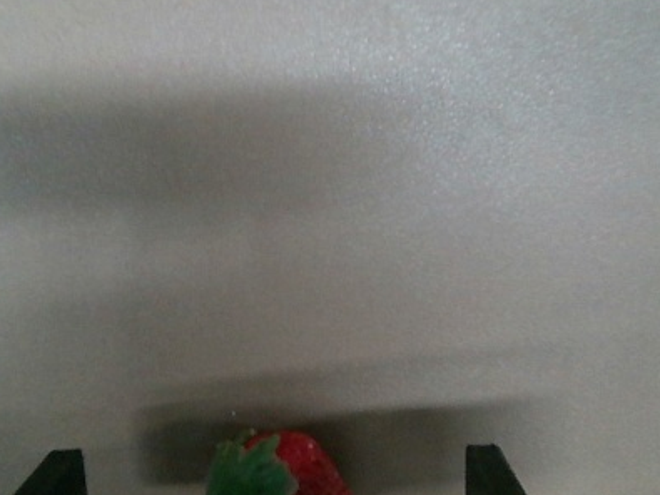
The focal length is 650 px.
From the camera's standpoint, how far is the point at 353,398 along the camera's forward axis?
163 millimetres

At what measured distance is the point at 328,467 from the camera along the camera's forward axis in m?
0.156

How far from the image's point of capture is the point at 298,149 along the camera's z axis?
5.92 inches

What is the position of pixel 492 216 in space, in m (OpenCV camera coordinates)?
(0.039, -0.008, 0.156)

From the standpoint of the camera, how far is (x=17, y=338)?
6.09 inches

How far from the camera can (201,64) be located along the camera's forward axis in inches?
5.72

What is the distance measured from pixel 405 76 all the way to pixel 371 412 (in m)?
0.083

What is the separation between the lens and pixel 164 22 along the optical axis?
143mm

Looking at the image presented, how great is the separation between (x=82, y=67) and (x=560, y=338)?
13.2cm

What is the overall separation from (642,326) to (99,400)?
0.136m

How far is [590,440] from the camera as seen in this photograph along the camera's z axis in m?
0.169

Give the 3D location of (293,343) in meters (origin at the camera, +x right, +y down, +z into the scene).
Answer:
(-0.009, 0.023, 0.159)

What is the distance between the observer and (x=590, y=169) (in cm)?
15.5

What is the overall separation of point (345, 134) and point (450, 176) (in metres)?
0.027

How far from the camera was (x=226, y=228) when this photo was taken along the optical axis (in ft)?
0.501

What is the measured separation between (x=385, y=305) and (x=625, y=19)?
88 millimetres

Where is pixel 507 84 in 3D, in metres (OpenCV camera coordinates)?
(0.041, -0.038, 0.150)

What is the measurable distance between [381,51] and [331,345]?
0.071 metres
